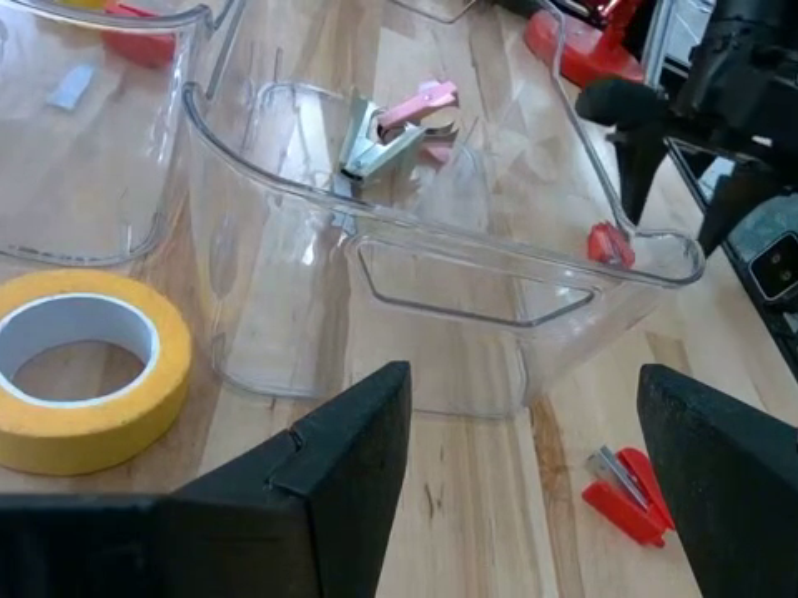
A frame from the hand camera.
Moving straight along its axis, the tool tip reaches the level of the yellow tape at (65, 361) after 0.071 m.
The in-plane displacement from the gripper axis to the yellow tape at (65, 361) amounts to 0.155 m left and 0.027 m down.
